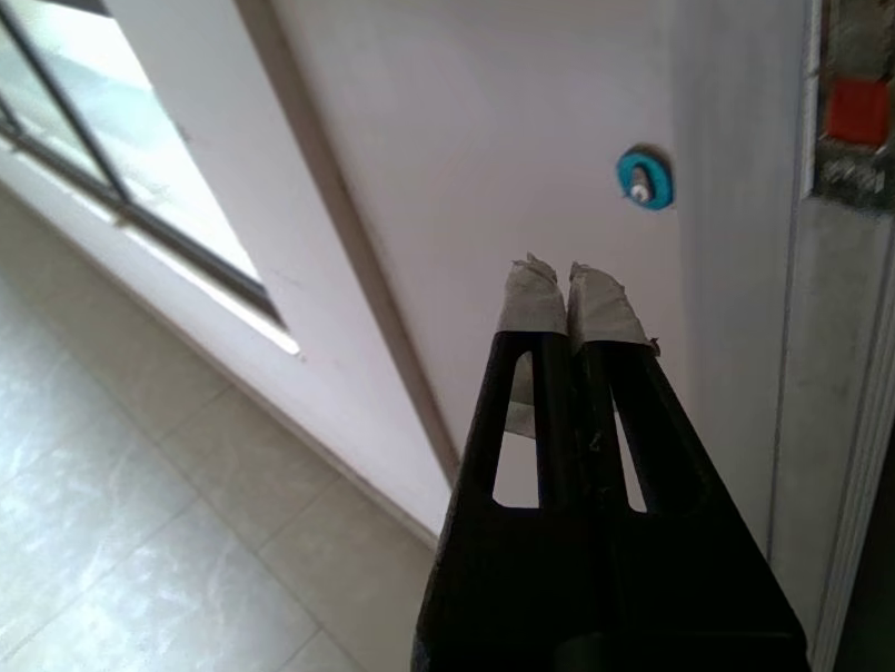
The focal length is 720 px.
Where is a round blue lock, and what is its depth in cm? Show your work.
Pixel: (645, 171)
Endpoints: (640, 145), (648, 209)
Apparent span = √((648 − 640)² + (209 − 145)²) = 64 px
Real span ≈ 4.9 cm
Depth = focal length × real span / apparent span = 720 × 4.9 / 64 = 55.1 cm
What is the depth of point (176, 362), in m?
2.384
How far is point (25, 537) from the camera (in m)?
2.035
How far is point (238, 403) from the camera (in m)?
2.184
